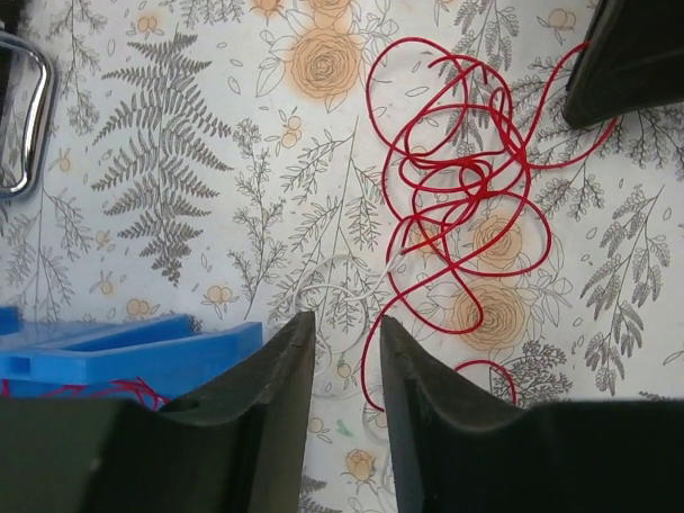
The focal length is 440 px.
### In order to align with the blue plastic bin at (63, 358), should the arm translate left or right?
left

